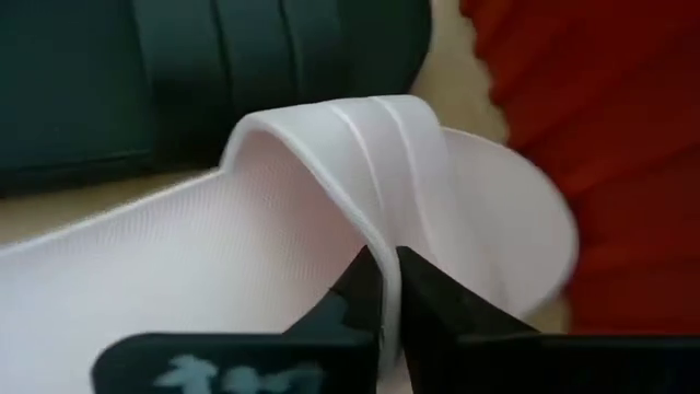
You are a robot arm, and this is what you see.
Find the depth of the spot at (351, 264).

8.9 cm

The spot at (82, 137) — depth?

12.2 cm

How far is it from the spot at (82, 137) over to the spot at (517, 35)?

18.5 cm

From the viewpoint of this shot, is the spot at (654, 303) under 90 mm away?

no

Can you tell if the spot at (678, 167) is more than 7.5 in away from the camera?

no

